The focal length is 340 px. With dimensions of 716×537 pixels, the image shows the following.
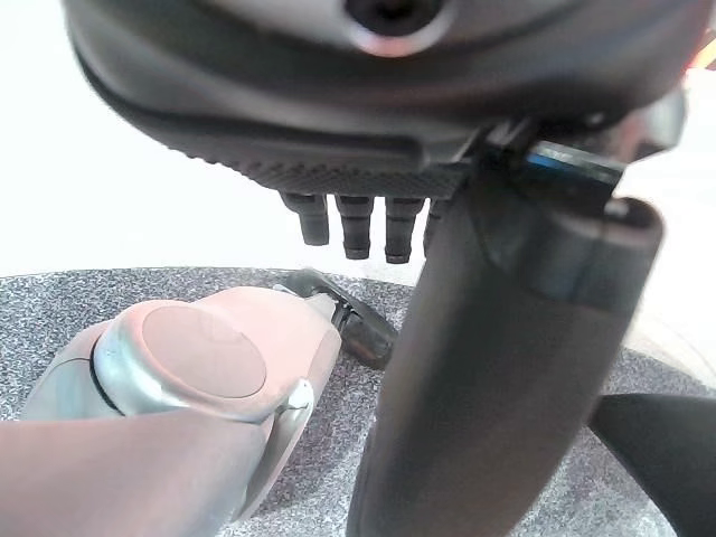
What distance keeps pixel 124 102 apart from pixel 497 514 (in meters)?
0.126

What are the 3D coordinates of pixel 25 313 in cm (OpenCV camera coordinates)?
(-45.3, 3.8, 43.7)

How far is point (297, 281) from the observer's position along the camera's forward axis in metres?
0.468

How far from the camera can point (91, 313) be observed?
44.7cm

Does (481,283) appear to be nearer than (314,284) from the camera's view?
Yes

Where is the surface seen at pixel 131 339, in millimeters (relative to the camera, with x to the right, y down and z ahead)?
(-89, 20, 124)

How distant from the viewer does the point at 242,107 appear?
0.061 metres

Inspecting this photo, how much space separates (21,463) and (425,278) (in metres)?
0.113

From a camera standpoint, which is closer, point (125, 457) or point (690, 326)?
point (125, 457)

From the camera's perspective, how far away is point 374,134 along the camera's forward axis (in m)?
0.062

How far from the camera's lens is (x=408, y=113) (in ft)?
0.192

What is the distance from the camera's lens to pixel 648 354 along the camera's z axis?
0.543 meters

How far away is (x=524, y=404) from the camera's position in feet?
0.223

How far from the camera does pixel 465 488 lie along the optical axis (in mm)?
84

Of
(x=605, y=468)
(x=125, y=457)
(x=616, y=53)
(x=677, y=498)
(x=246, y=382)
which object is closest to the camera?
(x=616, y=53)

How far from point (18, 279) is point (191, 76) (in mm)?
570

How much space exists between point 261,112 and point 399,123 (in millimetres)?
25

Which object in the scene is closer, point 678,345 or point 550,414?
point 550,414

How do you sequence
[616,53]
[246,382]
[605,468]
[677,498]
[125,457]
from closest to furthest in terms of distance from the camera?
[616,53] < [125,457] < [246,382] < [677,498] < [605,468]

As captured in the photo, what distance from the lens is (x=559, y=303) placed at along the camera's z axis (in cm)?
6.1

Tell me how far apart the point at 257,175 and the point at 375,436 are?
0.077 m

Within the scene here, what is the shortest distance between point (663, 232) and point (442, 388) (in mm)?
49

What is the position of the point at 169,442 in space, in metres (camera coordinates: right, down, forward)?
(-0.063, 0.048, 0.105)
